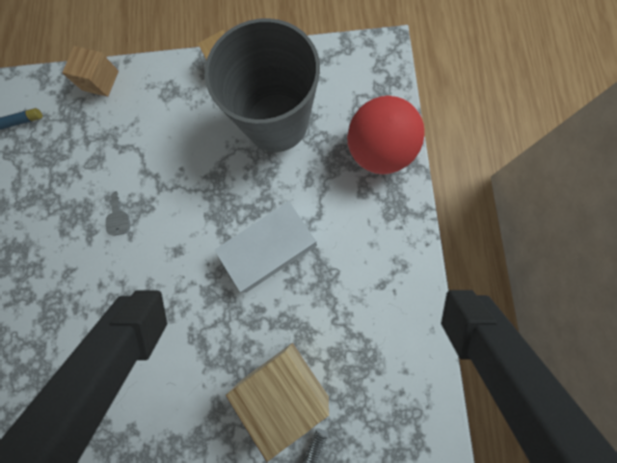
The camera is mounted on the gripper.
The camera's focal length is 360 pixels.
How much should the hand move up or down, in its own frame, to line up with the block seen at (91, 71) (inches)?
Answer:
up by 3.0
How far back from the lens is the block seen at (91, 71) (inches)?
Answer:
13.7
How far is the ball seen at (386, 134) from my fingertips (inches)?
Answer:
7.9
